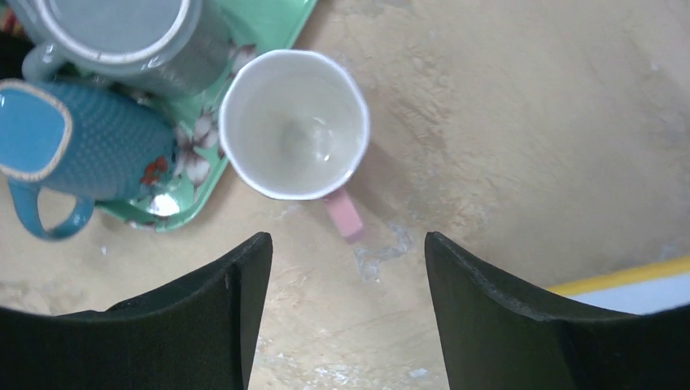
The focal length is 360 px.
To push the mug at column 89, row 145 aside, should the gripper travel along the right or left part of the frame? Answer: left
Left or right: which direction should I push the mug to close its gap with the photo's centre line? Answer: right
